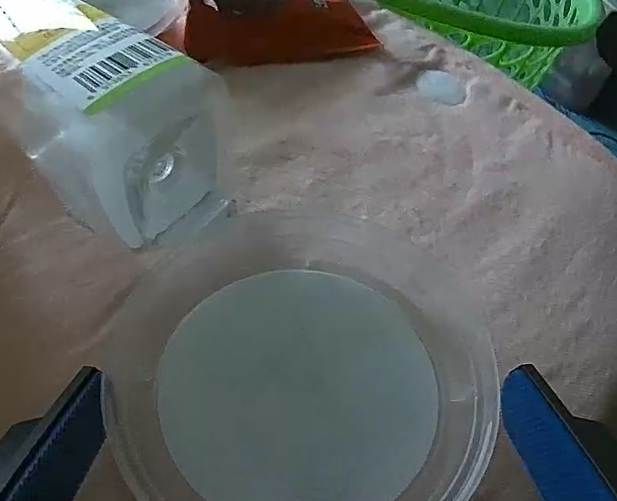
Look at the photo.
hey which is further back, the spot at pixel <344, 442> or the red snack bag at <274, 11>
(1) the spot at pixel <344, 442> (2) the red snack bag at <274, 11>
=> 2
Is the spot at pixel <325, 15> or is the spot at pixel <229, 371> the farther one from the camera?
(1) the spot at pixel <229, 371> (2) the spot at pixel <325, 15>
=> 2
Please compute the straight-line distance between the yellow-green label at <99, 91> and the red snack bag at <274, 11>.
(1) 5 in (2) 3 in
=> 1
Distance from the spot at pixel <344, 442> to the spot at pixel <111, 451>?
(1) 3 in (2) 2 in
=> 2
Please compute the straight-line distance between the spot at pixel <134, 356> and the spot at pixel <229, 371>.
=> 1 in.
